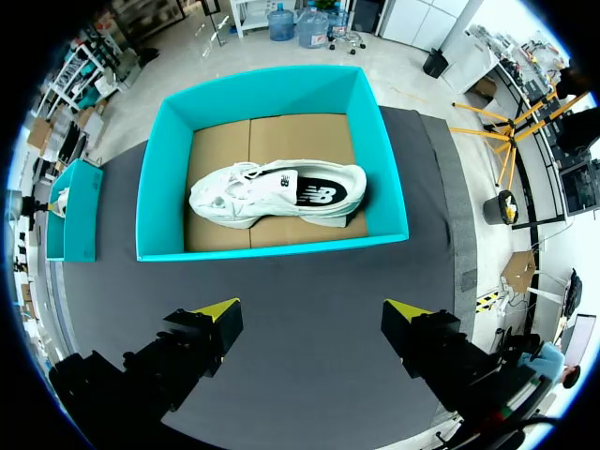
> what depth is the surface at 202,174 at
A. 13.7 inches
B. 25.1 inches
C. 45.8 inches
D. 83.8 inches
A
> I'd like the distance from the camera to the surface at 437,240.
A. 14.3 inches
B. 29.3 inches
A
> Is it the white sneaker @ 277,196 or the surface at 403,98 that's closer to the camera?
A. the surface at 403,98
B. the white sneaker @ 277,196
B
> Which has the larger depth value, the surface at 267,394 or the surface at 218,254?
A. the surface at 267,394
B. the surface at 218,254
A
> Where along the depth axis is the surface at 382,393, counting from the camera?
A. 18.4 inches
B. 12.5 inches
B
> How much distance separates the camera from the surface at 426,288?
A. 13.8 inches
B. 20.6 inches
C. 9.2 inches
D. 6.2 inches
A
